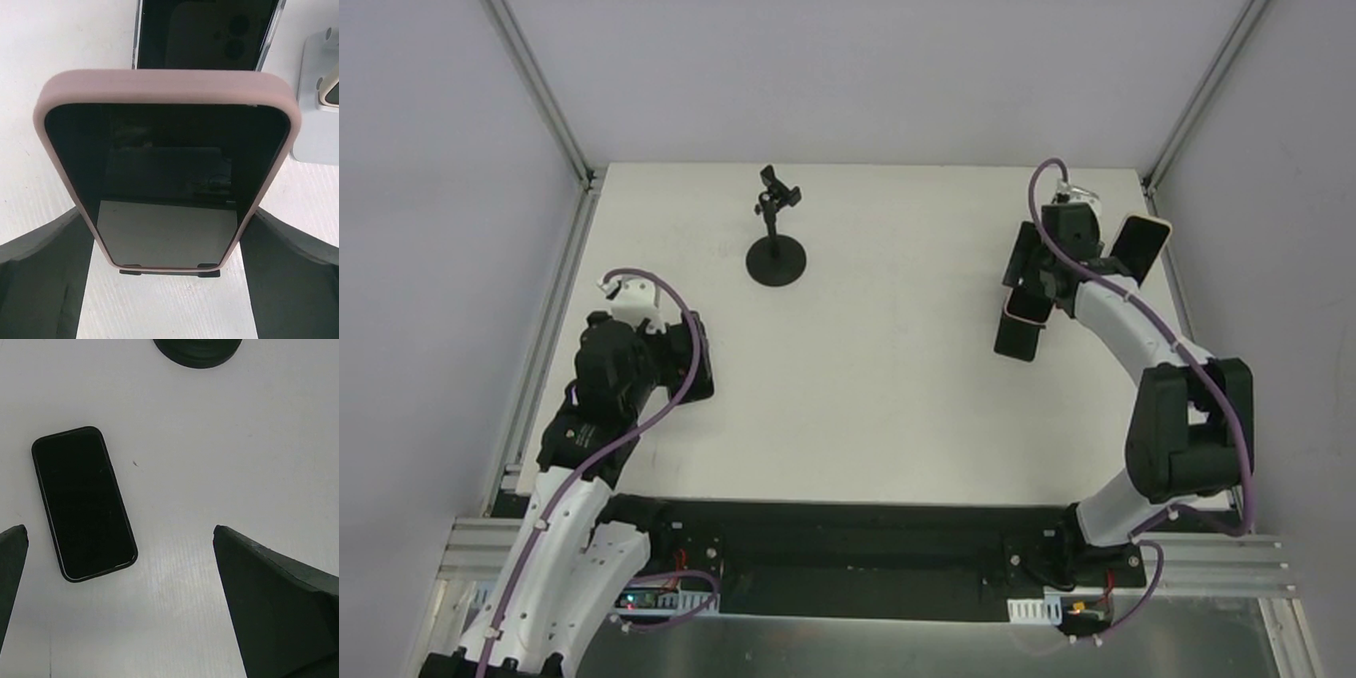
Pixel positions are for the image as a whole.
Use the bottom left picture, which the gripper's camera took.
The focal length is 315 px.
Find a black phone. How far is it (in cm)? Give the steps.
Position in the image: (83, 504)
Endpoints: (63, 432), (103, 574)
Size in the image = √((103 - 63)² + (574 - 432)²) = 148 px
Physical size ≈ 15.0 cm
Depth = focal length × physical size / size in the image = 315 × 15.0 / 148 = 31.9 cm
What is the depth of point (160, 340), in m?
0.36
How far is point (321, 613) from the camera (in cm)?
6.9
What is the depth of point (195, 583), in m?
0.31
